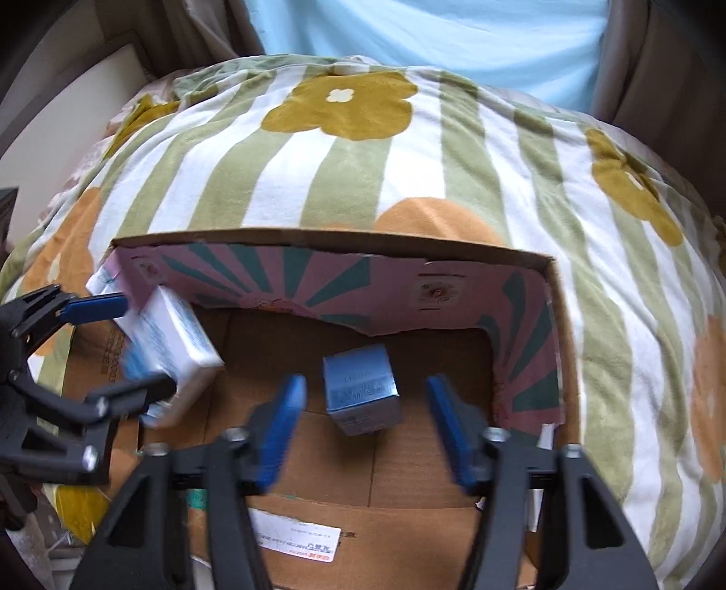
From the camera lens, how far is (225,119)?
364mm

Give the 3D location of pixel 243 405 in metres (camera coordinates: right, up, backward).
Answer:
(-0.094, -0.075, -0.196)

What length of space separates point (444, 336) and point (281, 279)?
0.410 feet

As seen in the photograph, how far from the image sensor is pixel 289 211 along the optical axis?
262mm

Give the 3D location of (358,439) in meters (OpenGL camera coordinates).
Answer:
(-0.003, -0.092, -0.183)

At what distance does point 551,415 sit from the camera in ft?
0.336

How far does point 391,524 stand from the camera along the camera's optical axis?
126 mm

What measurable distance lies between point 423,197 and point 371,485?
10.11 inches

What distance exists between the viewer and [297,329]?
21.6 cm

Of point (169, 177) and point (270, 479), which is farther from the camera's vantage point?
point (169, 177)

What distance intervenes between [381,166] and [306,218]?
106 millimetres

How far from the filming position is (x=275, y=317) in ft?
0.721

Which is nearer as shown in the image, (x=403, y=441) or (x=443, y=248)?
(x=443, y=248)

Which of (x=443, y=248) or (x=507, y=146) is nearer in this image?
(x=443, y=248)

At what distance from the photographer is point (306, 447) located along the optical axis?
0.602 feet

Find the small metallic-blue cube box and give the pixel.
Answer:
[361, 388]

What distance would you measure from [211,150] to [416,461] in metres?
0.425

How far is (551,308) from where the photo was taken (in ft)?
0.386
